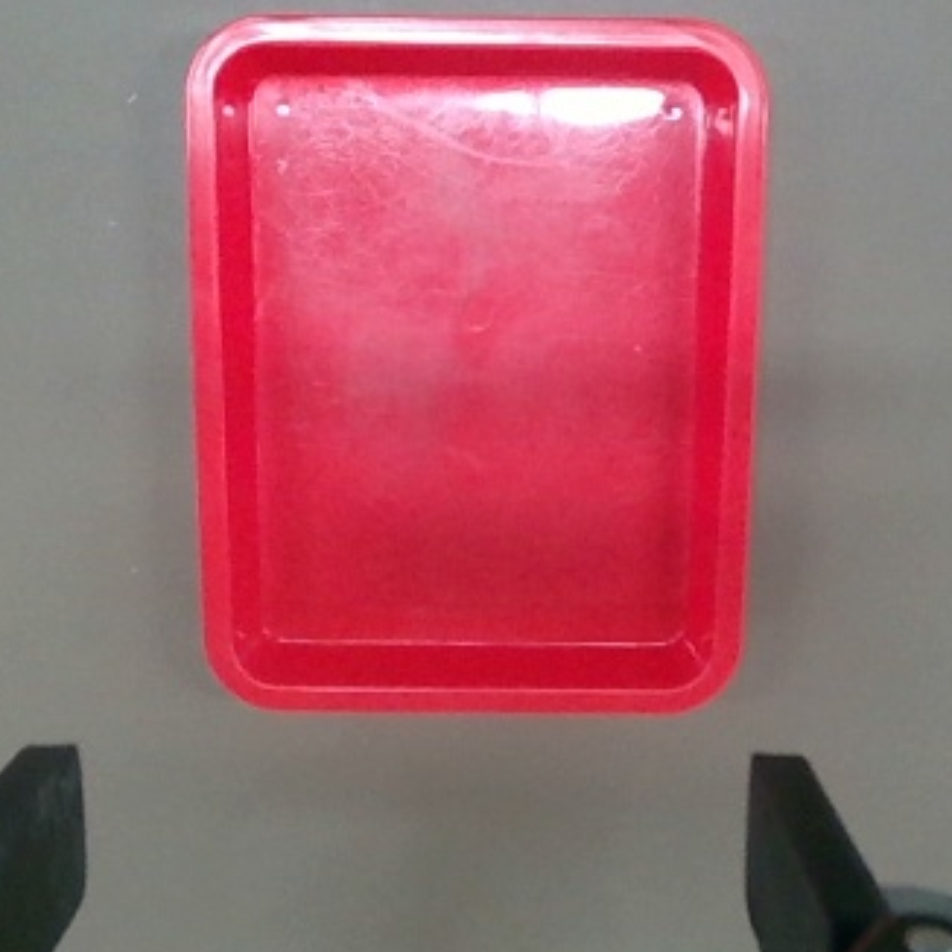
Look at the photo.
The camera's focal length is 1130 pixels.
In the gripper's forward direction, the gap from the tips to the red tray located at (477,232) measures 39.6 centimetres.
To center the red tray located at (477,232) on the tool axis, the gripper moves 0.3 centimetres to the right and 8.0 centimetres up.
